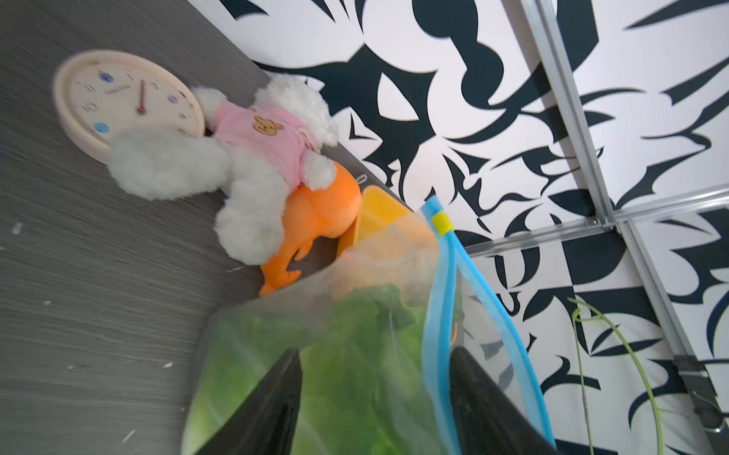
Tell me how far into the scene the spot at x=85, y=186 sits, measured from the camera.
That's 26.5 centimeters.
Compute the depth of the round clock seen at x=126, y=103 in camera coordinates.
Depth: 28.1 centimeters.
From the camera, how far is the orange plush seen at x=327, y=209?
Roughly 38.9 centimeters from the viewpoint.
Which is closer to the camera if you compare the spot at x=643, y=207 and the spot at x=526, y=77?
Looks like the spot at x=526, y=77.
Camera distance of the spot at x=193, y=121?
The depth is 32.6 centimeters.
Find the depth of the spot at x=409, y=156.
The depth is 62.0 centimeters.
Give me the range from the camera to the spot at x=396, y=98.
50.3 centimeters from the camera.
